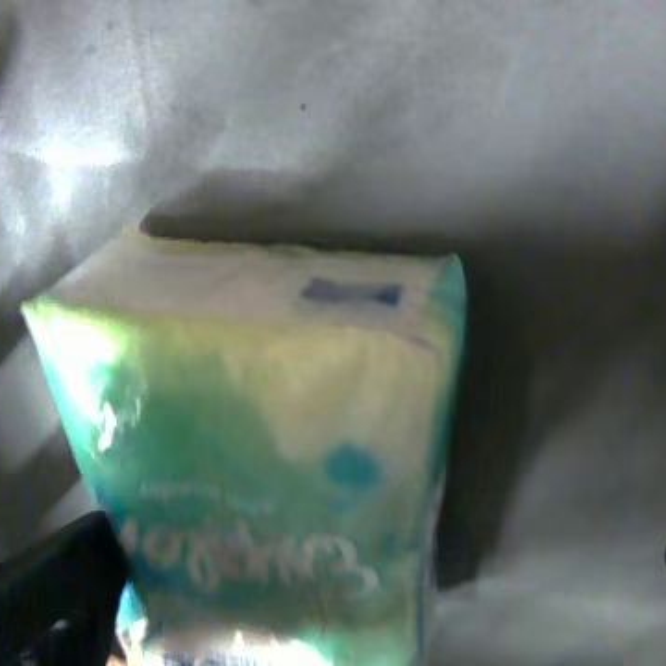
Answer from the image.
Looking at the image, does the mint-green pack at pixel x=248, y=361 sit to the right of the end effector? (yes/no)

No.

